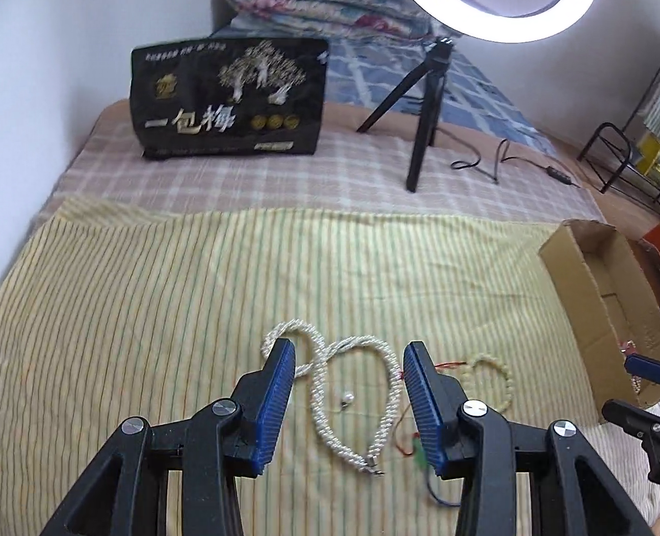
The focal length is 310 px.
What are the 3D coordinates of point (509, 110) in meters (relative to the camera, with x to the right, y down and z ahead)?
(0.535, -0.479, 0.749)

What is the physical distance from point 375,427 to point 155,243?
25.3 centimetres

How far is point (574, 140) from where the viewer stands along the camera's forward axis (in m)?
1.59

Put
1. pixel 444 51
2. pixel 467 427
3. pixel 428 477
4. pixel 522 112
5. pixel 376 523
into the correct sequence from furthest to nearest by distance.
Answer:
pixel 522 112
pixel 444 51
pixel 428 477
pixel 376 523
pixel 467 427

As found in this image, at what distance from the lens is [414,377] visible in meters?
0.09

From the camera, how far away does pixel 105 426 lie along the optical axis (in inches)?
6.75

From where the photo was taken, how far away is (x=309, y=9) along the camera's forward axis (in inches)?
29.49

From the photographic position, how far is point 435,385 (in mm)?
83

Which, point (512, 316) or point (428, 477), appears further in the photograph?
point (512, 316)

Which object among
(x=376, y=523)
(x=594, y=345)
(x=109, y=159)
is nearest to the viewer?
(x=376, y=523)

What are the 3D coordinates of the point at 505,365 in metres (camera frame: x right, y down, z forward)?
(0.166, 0.094, 0.255)

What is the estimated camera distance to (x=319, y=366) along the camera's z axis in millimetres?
233

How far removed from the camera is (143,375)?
0.20m

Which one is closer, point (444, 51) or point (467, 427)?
point (467, 427)

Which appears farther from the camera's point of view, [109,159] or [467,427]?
[109,159]

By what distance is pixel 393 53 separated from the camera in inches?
32.33

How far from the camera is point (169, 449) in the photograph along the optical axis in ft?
0.21

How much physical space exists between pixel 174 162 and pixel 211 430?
1.191ft

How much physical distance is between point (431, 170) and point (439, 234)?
0.13 m

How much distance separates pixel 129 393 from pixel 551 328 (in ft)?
1.37

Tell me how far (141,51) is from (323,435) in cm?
42.3

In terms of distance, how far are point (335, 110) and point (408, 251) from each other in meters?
0.30

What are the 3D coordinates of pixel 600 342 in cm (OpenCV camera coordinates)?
(29.7, 8.3, 24.4)
